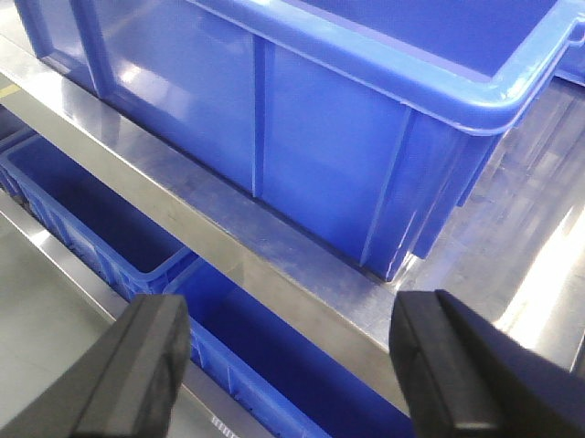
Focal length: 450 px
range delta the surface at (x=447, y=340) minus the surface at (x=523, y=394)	2.4 cm.
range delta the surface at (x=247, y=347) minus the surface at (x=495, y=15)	31.4 cm.
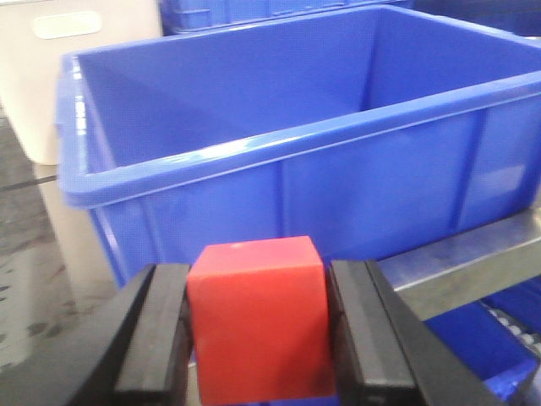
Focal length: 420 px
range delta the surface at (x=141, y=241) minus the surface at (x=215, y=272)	19.1 cm.
